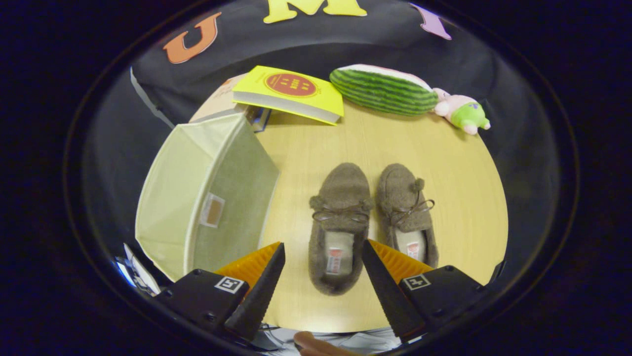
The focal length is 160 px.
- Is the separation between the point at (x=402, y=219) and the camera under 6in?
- Nope.
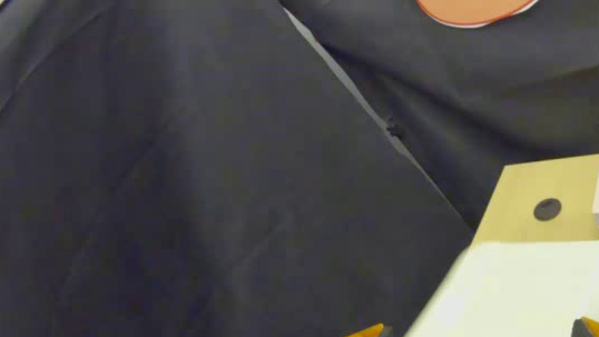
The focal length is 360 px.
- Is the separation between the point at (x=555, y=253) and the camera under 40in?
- Yep.
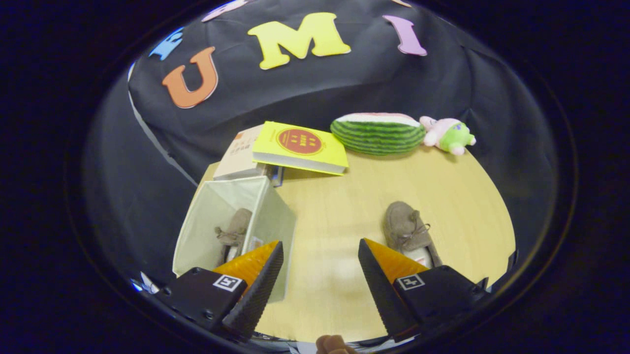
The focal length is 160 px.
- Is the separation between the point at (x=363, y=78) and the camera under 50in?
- Yep.
